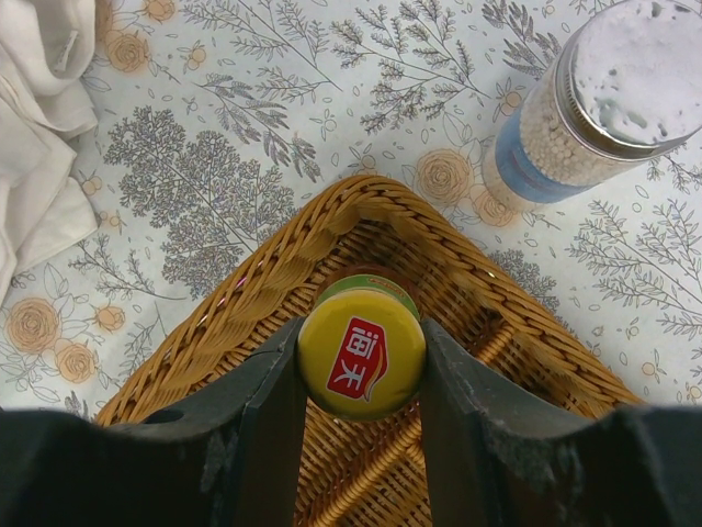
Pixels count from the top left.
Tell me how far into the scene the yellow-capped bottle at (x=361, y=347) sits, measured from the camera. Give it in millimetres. 117
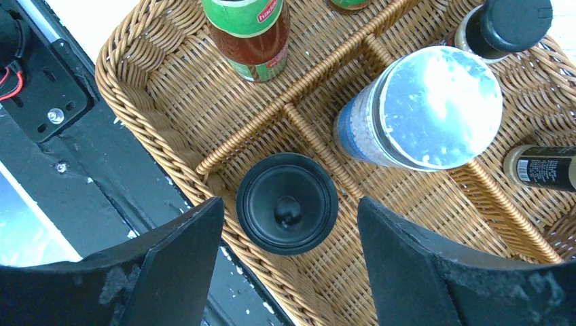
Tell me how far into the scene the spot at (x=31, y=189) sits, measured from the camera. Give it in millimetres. 289
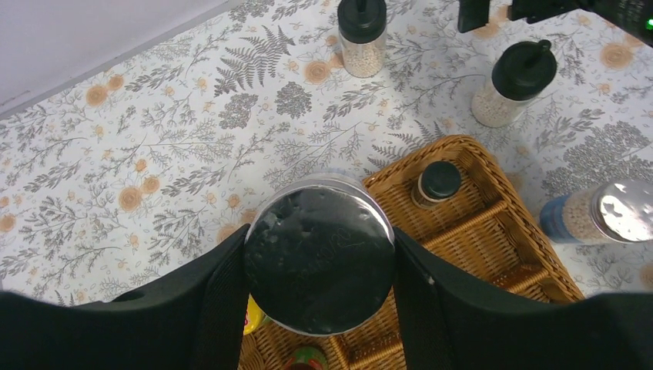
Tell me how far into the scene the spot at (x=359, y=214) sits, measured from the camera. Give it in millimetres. 117
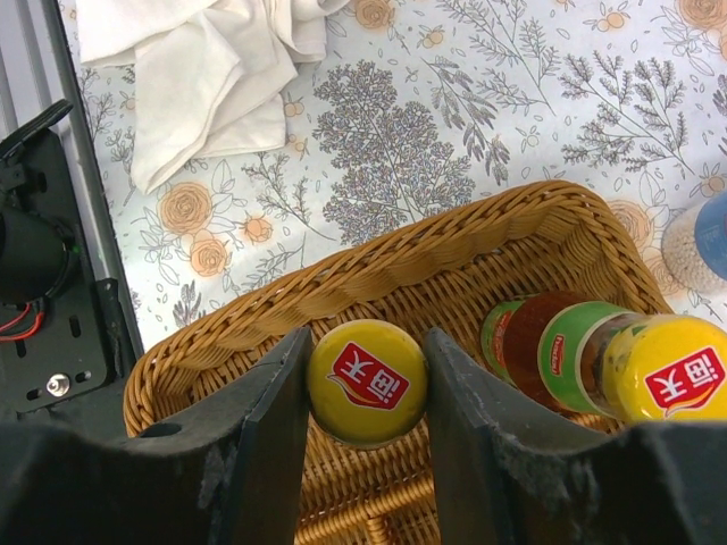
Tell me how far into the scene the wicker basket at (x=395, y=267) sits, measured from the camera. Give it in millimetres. 286
